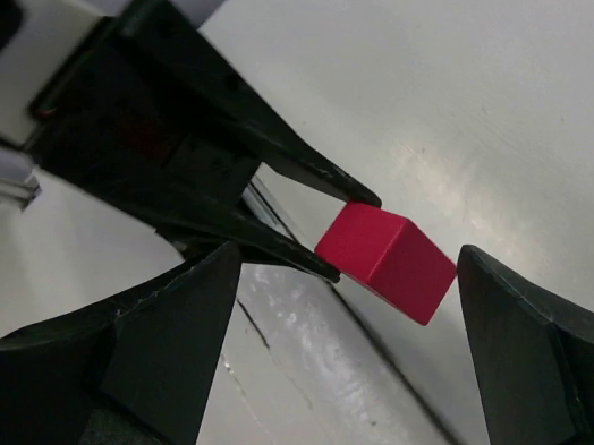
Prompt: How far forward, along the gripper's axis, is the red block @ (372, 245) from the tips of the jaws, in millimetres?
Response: 18

